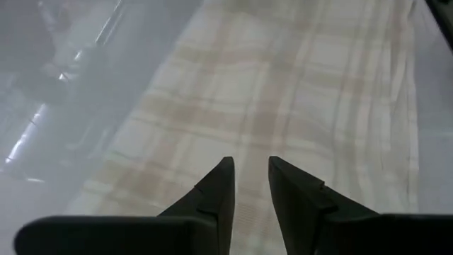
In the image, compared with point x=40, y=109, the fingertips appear lower.
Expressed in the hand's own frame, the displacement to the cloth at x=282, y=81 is 1.8 inches to the right, 0.8 inches up and 5.8 inches forward.
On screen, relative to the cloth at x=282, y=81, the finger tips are lower.
